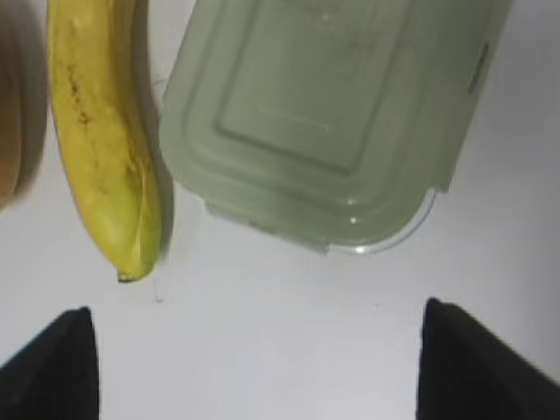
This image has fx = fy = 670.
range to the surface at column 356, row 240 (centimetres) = 23
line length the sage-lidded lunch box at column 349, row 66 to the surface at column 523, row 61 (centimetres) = 9
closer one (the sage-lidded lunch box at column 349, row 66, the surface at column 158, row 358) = sage-lidded lunch box at column 349, row 66
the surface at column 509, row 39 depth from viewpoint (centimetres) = 27
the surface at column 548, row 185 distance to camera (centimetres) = 27
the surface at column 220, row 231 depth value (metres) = 0.30
